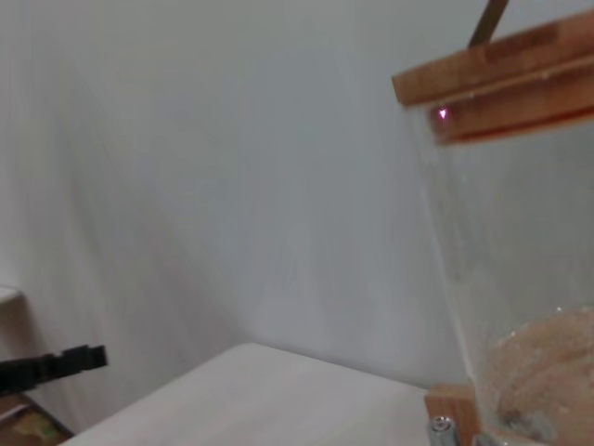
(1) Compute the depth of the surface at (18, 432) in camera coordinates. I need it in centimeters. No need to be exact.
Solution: Maybe 225cm.
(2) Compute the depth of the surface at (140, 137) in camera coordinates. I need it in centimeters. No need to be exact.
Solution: Roughly 88cm from the viewpoint.
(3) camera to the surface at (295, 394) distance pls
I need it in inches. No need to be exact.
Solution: 26in from the camera.
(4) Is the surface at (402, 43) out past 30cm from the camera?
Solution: Yes.
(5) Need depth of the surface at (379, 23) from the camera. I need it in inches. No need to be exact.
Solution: About 19in from the camera.
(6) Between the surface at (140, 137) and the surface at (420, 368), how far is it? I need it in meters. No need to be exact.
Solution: Roughly 0.56m in a straight line.
